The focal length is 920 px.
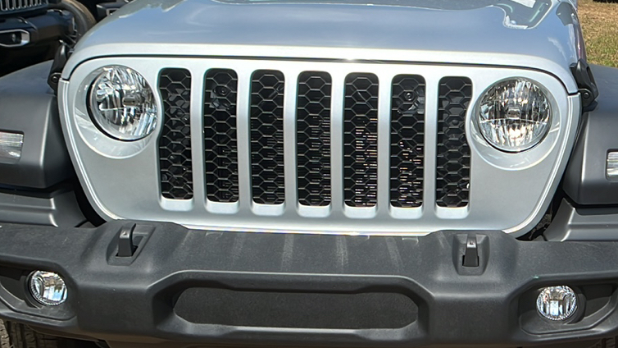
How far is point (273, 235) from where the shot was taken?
7.80 feet

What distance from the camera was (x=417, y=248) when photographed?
2294 millimetres

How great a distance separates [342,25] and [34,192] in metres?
0.94

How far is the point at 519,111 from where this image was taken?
2.35 metres

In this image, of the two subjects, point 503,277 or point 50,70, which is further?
point 50,70

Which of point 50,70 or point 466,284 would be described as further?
point 50,70

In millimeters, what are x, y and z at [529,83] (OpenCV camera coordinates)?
(568, -233, 2327)

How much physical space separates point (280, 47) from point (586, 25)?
13919 millimetres

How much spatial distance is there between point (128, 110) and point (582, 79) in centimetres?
121

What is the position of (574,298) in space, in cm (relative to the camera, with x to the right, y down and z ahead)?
(68, 32, 233)

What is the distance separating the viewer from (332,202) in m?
2.42

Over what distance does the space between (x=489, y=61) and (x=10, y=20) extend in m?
6.66

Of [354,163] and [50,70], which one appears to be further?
[50,70]

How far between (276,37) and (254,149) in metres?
0.30

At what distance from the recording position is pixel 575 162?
235 cm

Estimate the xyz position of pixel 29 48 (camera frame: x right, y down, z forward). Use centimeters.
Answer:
(-238, -109, 823)

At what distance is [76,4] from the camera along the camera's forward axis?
10530mm

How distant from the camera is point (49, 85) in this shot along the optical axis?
272 centimetres

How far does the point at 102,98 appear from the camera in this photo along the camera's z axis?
2519mm

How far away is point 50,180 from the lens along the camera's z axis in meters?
2.55

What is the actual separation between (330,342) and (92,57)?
98 cm
